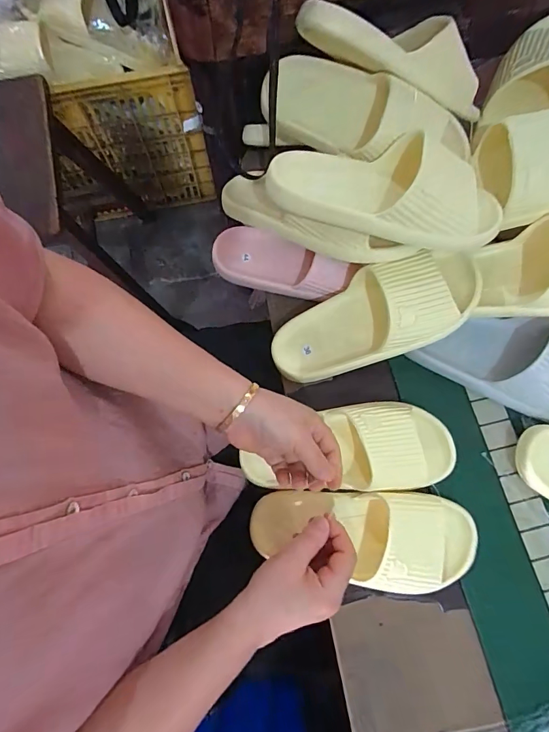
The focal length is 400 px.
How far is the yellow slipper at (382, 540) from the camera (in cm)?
42.3
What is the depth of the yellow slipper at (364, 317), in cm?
45.9
